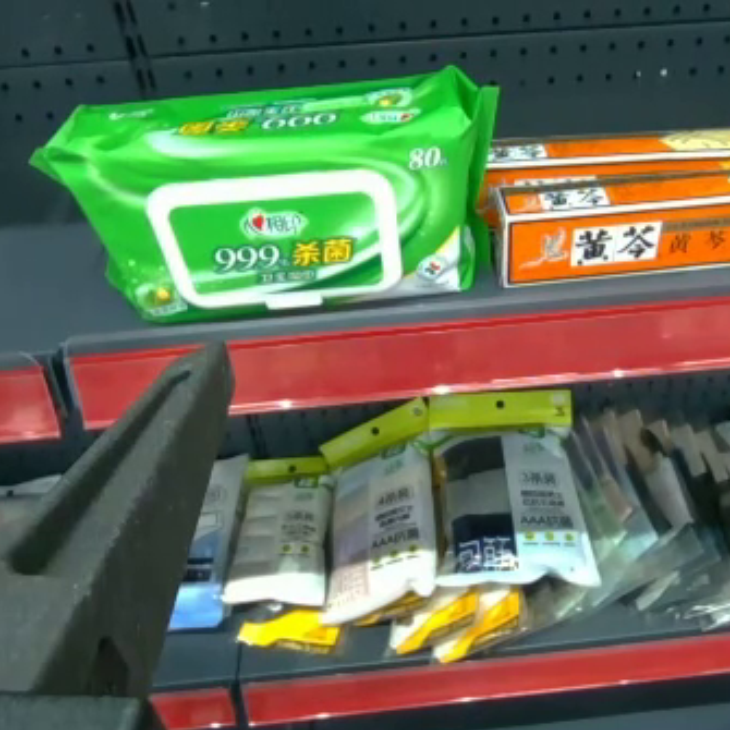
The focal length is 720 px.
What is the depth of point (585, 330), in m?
0.429
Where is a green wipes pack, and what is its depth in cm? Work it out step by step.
Pixel: (271, 199)
Edges: (261, 92), (284, 307)
Size in the image = √((284 − 261)² + (307 − 92)²) = 216 px
Actual size ≈ 11.2 cm
Depth = focal length × actual size / size in the image = 720 × 11.2 / 216 = 37.3 cm
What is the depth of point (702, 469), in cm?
100.7
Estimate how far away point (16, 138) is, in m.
0.581
